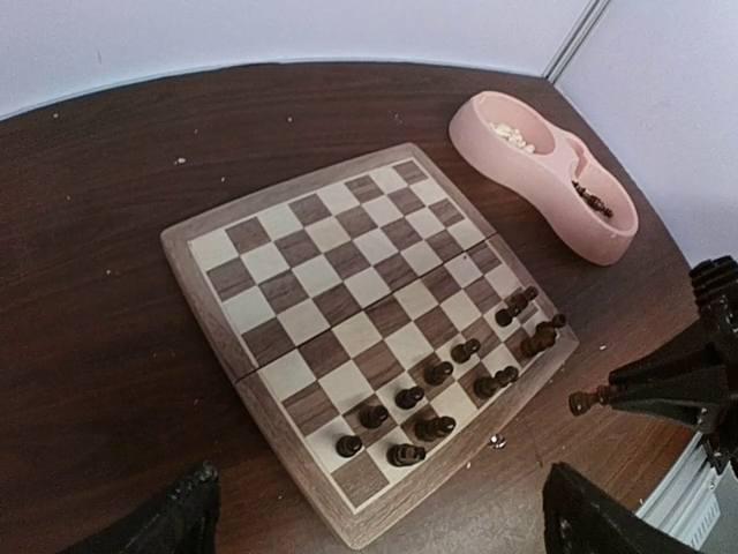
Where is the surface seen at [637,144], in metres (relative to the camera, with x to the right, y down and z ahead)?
(0.531, -0.295, 0.645)

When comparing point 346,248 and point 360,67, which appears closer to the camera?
point 346,248

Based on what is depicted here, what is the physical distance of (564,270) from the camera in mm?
433

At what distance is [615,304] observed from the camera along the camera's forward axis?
0.43 m

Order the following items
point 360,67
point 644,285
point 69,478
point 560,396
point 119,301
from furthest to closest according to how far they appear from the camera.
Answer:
point 360,67 > point 644,285 > point 560,396 > point 119,301 > point 69,478

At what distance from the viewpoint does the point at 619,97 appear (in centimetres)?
64.3

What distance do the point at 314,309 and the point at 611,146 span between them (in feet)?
2.48

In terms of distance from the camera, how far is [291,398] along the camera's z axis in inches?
10.10

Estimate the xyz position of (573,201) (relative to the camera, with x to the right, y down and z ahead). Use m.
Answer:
(0.239, -0.107, 0.432)

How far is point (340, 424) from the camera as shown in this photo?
0.26 meters

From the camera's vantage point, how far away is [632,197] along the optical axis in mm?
587

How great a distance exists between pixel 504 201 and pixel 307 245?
10.50 inches

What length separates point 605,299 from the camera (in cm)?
43.4

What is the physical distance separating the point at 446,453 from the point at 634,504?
0.25m

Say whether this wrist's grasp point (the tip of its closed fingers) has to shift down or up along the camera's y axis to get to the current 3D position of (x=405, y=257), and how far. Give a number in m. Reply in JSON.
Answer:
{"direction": "up", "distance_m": 0.079}

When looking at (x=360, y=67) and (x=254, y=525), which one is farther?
(x=360, y=67)

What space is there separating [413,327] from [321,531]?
174 millimetres

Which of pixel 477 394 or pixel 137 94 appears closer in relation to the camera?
pixel 477 394

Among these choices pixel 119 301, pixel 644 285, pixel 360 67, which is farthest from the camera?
pixel 360 67

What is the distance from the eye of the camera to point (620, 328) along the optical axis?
0.42 m

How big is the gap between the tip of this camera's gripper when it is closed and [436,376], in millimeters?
193

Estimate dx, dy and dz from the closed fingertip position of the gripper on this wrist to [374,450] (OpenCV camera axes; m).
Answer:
(-0.005, 0.060, 0.162)

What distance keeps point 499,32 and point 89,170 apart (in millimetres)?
707

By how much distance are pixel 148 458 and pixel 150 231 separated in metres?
0.20

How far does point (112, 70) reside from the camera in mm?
382

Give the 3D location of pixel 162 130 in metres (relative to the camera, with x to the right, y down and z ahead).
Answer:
(-0.245, -0.177, 0.367)

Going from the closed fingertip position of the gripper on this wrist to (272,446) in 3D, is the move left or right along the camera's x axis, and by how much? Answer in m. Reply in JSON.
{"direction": "left", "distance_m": 0.073}
